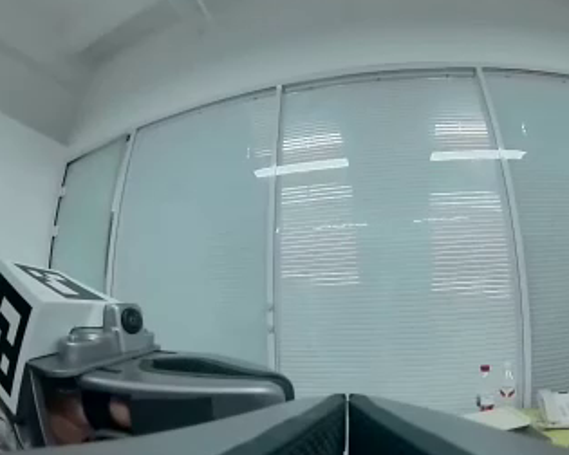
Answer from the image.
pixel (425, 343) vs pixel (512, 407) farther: Pixel (425, 343)
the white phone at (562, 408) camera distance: 0.496 m
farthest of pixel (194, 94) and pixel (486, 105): Pixel (194, 94)
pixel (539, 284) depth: 0.815 m
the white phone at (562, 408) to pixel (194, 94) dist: 2.512 m
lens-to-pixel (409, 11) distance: 1.414 m
